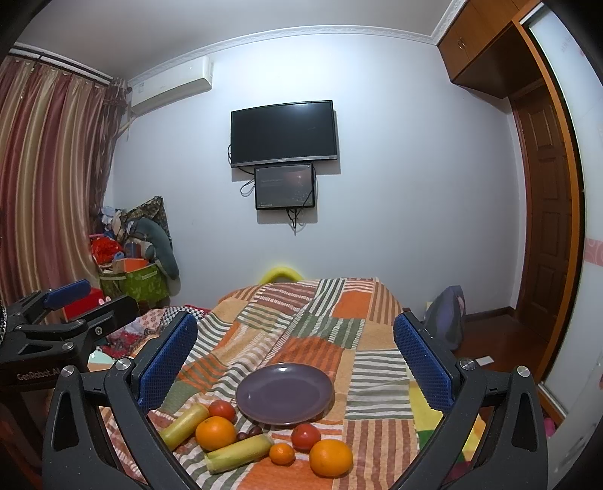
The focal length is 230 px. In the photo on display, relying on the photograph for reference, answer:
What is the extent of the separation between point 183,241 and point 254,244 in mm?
599

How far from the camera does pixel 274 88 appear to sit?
1.416m

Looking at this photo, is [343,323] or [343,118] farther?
[343,118]

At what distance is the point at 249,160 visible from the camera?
1.461 meters

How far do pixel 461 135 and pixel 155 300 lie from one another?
268.5 cm

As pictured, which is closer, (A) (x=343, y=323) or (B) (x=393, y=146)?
(A) (x=343, y=323)

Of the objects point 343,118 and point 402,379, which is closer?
point 402,379

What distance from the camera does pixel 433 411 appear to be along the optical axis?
0.307 metres

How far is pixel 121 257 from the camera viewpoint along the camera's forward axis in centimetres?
140.8

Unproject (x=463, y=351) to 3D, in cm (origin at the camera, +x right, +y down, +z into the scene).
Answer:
(116.2, 70.1, 118.0)

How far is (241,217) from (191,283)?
0.689m

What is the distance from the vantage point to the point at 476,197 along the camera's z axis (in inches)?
53.18

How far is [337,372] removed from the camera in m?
0.461

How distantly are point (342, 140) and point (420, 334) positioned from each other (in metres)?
1.574

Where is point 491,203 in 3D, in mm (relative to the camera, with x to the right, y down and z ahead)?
(1558, -366, 1335)

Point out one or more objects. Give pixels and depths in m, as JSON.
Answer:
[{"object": "backpack", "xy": [447, 318], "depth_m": 1.248}, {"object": "empty purple plate", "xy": [285, 394], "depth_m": 0.403}]

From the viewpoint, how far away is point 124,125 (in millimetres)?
1594

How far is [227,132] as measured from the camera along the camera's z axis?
4.960ft
